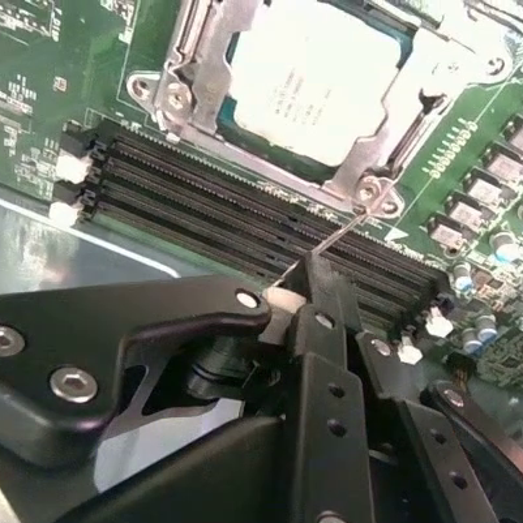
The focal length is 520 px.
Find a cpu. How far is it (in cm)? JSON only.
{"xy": [312, 81], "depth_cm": 15.3}
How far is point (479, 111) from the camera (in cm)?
16.3
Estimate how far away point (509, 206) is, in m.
0.185
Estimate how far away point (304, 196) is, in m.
0.190
